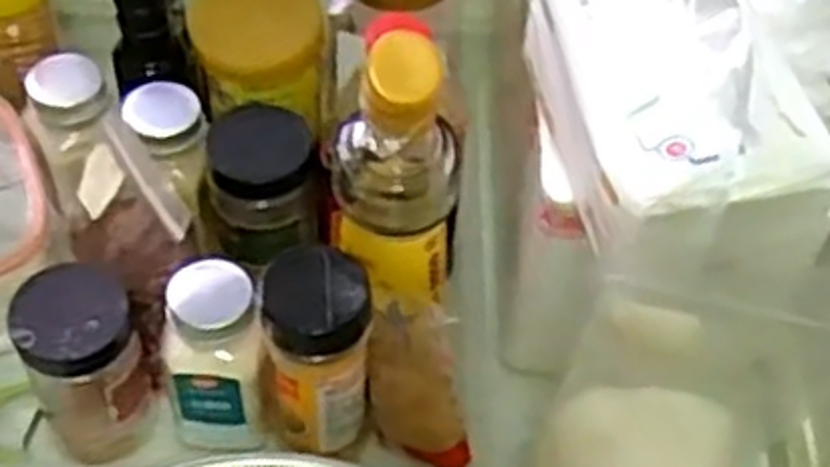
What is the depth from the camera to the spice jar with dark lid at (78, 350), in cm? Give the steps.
Edges: (55, 264), (108, 461)
True size across the line of sight ≈ 10.6 cm
Size in pixels = √((108 - 55)² + (461 - 264)²) = 204 px
Focal length ≈ 1210 px
Depth = focal length · true size / size in pixels = 1210 · 10.6 / 204 = 62.9 cm
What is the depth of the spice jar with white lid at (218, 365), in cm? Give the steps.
Edges: (209, 257), (214, 450)
True size across the line of sight ≈ 10.1 cm
Size in pixels = √((214 - 209)² + (450 - 257)²) = 193 px
Depth = focal length · true size / size in pixels = 1210 · 10.1 / 193 = 63.3 cm
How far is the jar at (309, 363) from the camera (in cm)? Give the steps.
Edges: (315, 244), (315, 455)
True size across the line of sight ≈ 10.7 cm
Size in pixels = 455 - 244 = 211 px
Depth = focal length · true size / size in pixels = 1210 · 10.7 / 211 = 61.4 cm
